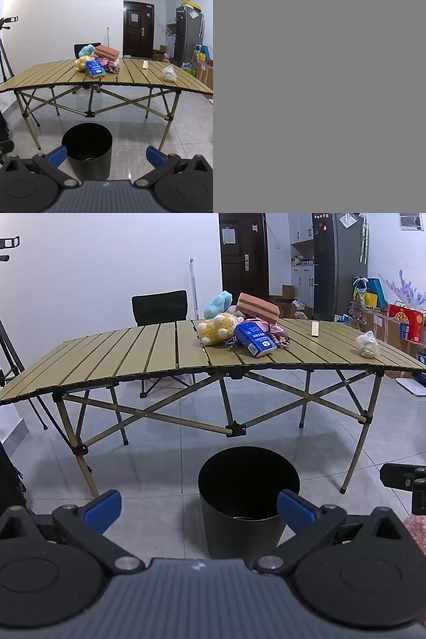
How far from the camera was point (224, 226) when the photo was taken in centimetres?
315.9

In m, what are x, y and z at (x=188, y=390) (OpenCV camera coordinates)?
(-0.052, -0.076, 0.514)

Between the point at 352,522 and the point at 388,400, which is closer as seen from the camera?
the point at 352,522

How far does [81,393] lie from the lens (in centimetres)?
154.2

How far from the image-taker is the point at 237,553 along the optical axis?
0.493 metres

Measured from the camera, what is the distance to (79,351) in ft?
2.023

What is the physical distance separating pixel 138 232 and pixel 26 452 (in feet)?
5.955

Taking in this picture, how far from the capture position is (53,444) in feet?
3.490

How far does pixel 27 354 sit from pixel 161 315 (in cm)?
150.1

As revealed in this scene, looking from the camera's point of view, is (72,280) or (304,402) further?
(72,280)

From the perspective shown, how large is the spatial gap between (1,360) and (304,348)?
2.708 metres

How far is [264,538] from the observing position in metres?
0.450

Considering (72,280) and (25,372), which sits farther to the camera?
(72,280)

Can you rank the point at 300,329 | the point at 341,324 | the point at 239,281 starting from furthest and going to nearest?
the point at 239,281, the point at 341,324, the point at 300,329

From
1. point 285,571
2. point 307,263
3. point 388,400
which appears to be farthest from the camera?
point 307,263

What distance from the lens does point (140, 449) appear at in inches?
39.98

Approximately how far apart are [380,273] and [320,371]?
1.872 meters

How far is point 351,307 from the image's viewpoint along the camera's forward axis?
231.4 centimetres

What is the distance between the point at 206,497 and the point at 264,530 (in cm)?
17.7

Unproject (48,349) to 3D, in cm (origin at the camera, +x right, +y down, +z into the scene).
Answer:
(-153.2, -73.4, 183.0)

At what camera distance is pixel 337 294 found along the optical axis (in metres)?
2.341

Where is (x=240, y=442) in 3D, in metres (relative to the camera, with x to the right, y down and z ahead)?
(0.118, 0.069, 1.036)

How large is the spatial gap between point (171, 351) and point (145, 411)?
14.3cm
